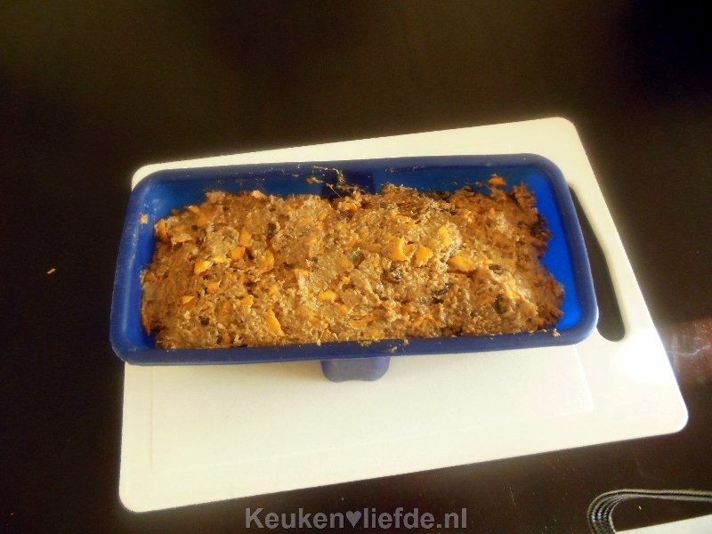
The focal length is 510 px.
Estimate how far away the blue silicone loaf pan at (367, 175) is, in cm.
33.5
